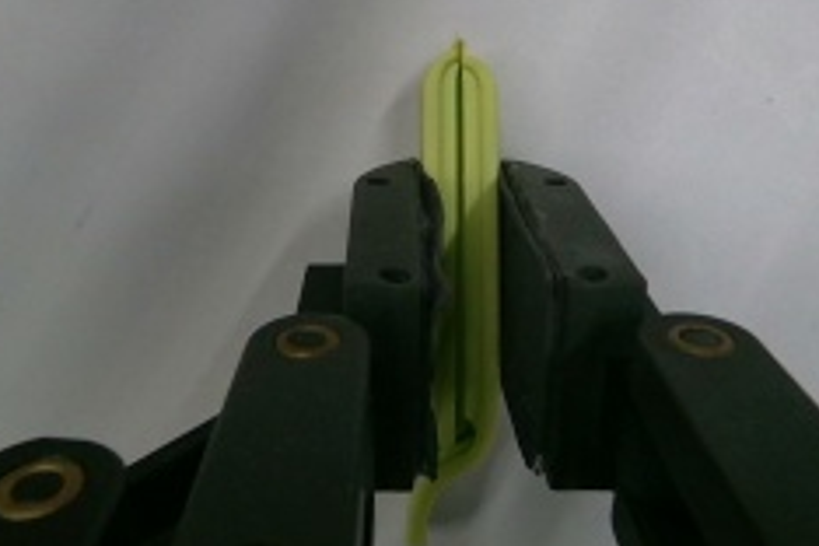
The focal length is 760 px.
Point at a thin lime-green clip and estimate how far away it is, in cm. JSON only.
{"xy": [467, 243], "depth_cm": 9.6}
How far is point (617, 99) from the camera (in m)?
0.11
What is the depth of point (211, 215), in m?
0.12
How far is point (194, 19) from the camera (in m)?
0.12
